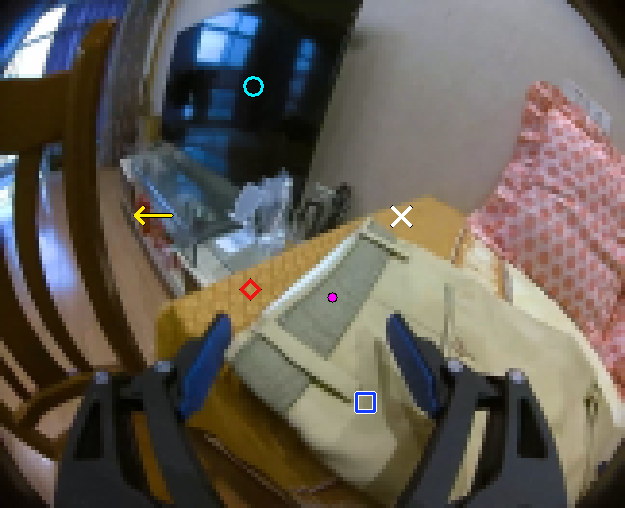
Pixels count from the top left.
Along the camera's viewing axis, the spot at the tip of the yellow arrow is 1176 mm out.
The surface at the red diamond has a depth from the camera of 155 mm.
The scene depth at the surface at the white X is 345 mm.
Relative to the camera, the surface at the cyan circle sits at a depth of 613 mm.
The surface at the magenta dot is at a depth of 145 mm.
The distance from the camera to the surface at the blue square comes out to 91 mm.
